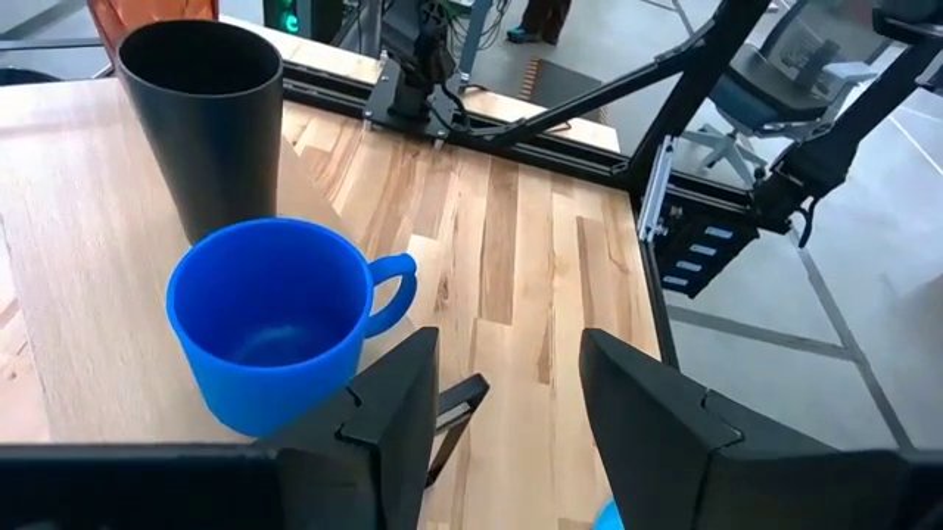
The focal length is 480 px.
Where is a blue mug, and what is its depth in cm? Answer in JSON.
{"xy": [273, 281], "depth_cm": 25.6}
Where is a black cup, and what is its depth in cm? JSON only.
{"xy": [198, 65], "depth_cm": 27.2}
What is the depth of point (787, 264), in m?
2.395
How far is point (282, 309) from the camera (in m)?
0.271
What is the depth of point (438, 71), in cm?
64.8
